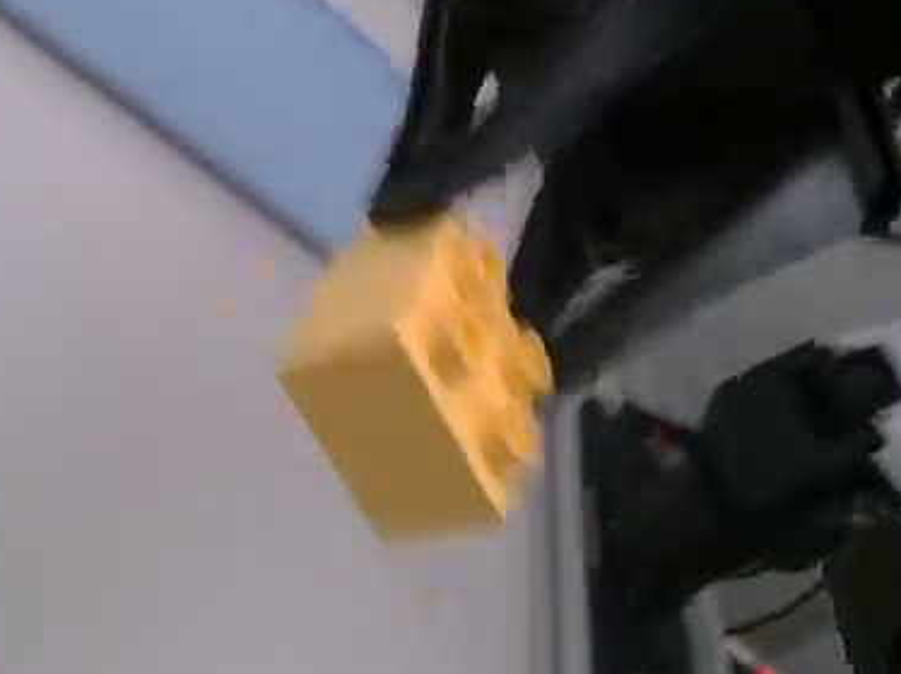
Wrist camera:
**Quick one: gripper-relative move to the block at [413, 371], all three components? In m, please. Digits only. Count right and up and forward as positive.**
[0.004, 0.007, 0.021]

